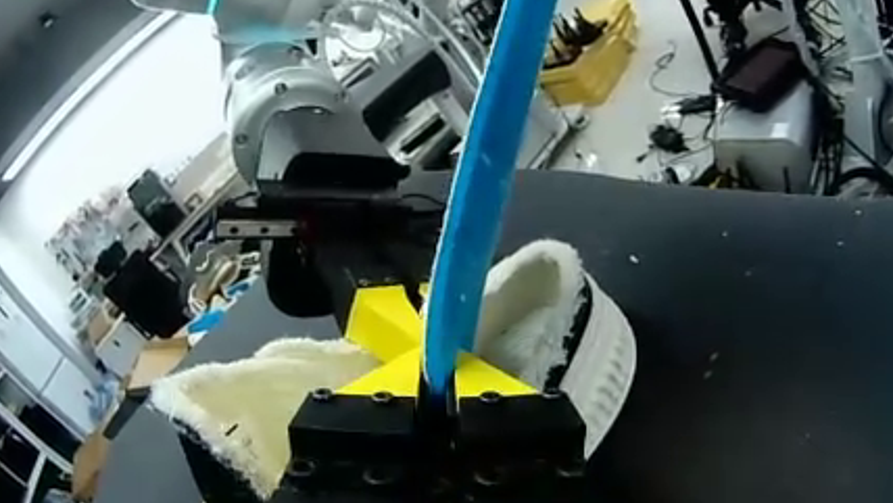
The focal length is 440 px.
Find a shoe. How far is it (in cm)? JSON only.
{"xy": [572, 328], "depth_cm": 14.8}
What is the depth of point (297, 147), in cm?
21.9
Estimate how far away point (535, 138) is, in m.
1.86
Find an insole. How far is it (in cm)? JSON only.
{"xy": [503, 99], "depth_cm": 8.0}
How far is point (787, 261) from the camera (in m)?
0.14
